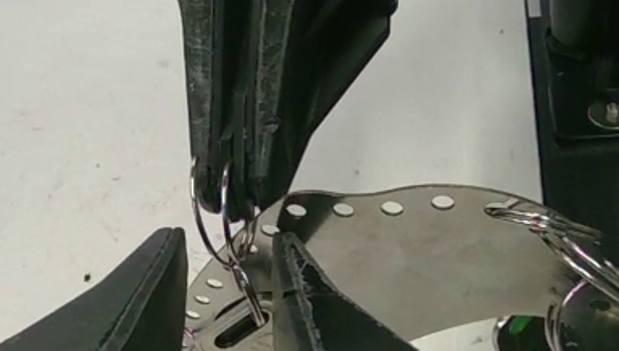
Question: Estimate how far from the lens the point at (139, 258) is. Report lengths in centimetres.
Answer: 12.2 centimetres, roughly.

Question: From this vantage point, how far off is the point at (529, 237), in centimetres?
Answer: About 14.3 centimetres from the camera.

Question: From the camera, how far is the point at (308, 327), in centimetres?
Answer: Depth: 9.1 centimetres.

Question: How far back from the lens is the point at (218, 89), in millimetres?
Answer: 145 millimetres.

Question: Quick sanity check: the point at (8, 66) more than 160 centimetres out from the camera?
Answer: No.

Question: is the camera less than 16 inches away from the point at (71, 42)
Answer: No.

